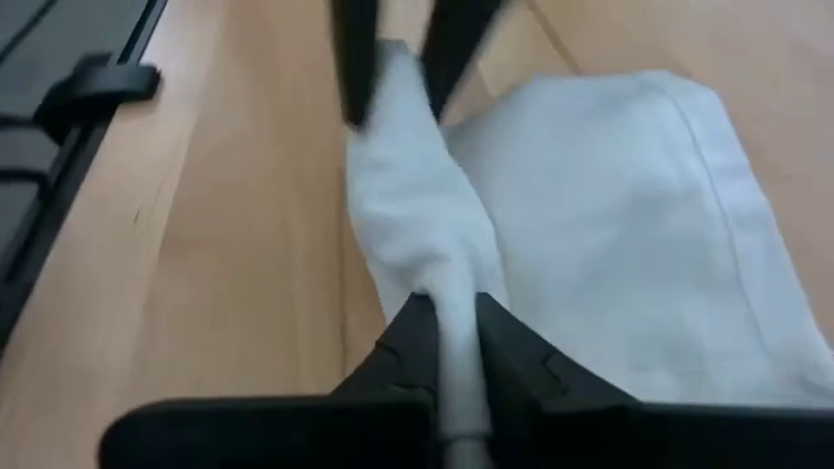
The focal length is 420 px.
To line the gripper up with the white soft cloth napkin at (577, 206), it needs to move 4 cm right.
To point right at the white soft cloth napkin at (577, 206), the image-frame shift for the gripper is up.
